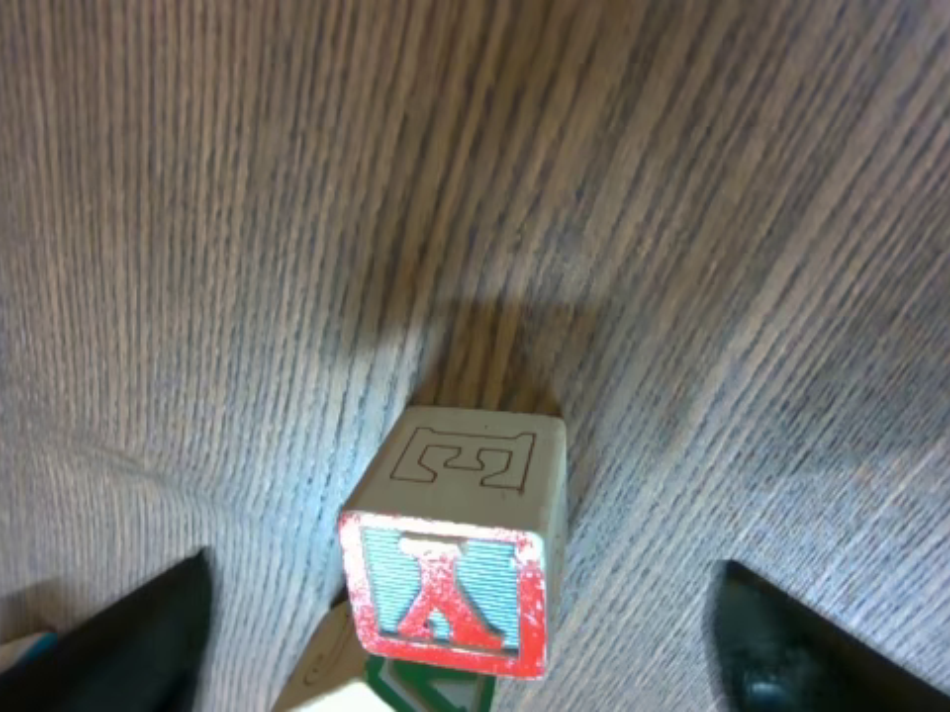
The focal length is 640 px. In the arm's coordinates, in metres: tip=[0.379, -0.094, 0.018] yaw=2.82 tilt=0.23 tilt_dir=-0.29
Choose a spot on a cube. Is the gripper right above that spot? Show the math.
Cube: at (454, 513)
Spot straight below the gripper: (461, 589)
Gap right in the image ≈ -0.001 m
Gap up in the image ≈ 0.015 m
Image right, in the arm's axes = (cos(yaw), sin(yaw)) = (cos(2.82), sin(2.82)) = (-0.949, 0.316)
Image up, in the arm's axes = (-sin(yaw), cos(yaw)) = (-0.316, -0.949)
Move = gap right × image right + gap up × image up = -0.001 × (-0.949, 0.316) + 0.015 × (-0.316, -0.949) = (-0.004, -0.015) m
New position = tip + move = (0.379, -0.094) + (-0.004, -0.015) = (0.375, -0.109) m
Distance to move = √((-0.004)² + (-0.015)²) = 0.016 m
Lined up (within 0.02 m)? 0.016 < 0.02, so yes
